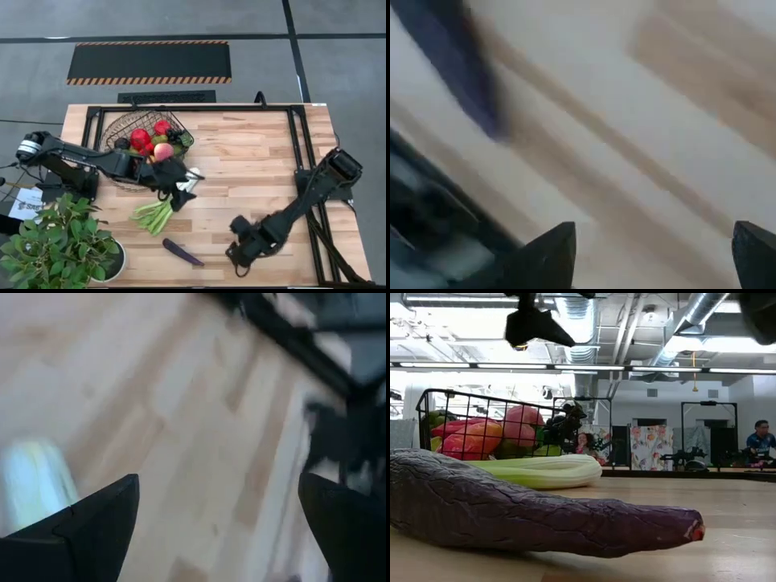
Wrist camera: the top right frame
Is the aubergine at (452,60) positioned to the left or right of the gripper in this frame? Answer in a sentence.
To line up with the aubergine at (452,60), the gripper must shift left.
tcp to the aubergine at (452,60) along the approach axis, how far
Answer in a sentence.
In the pointing direction, the distance still to close between the jaws and the aubergine at (452,60) is 0.099 meters.
